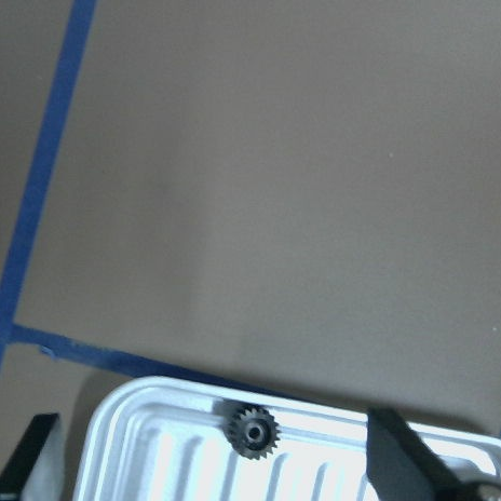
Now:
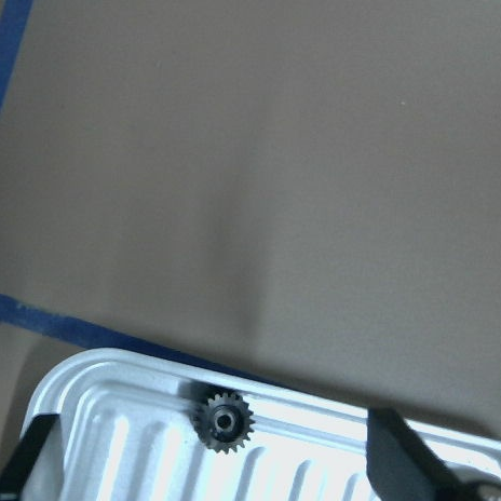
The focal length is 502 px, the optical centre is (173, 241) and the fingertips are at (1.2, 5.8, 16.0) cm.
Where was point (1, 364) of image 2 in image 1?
[59, 394]
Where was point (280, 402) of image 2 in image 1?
[301, 413]
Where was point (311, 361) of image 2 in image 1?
[324, 376]
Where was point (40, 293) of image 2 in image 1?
[90, 331]
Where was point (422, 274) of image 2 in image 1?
[414, 298]
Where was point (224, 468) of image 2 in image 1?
[255, 473]
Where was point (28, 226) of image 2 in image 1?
[78, 274]
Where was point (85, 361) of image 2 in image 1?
[133, 388]
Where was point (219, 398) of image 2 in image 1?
[249, 413]
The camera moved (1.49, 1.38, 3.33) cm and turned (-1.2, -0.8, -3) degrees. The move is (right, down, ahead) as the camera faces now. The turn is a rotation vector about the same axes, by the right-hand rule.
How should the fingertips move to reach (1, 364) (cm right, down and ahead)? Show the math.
In image 1: (59, 394)
Lens distortion: small
With the camera's turn undone = (59, 394) rotated by (1.2, 0.8, 3) degrees = (60, 376)
Parallax in x = 60 - 1 = 59 px
Pixels from centre = 60 - 173 = -113 px
Depth = (focal length * move right - pixels from centre * move ahead) / parallax = (502 * 1.49 - (-113) * 3.33) / 59 = (747.98 - (-376.29)) / 59 = 1124.27 / 59 = 19.1 cm
Right of the camera = (x - centre x) * depth / focal length = (1 - 173) * 19.1 / 502 = -6.5 cm
Down from the camera = (y - centre y) * depth / focal length = (364 - 241) * 19.1 / 502 = 4.7 cm
Offset = (right, down, depth) - fingertips = (-6.5, 4.7, 19.1) - (1.2, 5.8, 16.0) = (-7.7, -1.1, 3.1) cm
Would the fingertips close on that exact spot? no
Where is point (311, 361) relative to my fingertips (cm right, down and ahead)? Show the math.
In image 1: (324, 376)
Lens distortion: small
With the camera's turn undone = (324, 376) rotated by (1.2, 0.8, 3) degrees = (324, 373)
Parallax in x = 324 - 311 = 13 px
Pixels from centre = 324 - 173 = 151 px
Depth = (focal length * move right - pixels from centre * move ahead) / parallax = (502 * 1.49 - 151 * 3.33) / 13 = (747.98 - 502.83) / 13 = 245.15 / 13 = 18.9 cm
Right of the camera = (x - centre x) * depth / focal length = (311 - 173) * 18.9 / 502 = 5.2 cm
Down from the camera = (y - centre y) * depth / focal length = (361 - 241) * 18.9 / 502 = 4.5 cm
Offset = (right, down, depth) - fingertips = (5.2, 4.5, 18.9) - (1.2, 5.8, 16.0) = (4.0, -1.3, 2.9) cm
Would the fingertips close on that exact spot? no
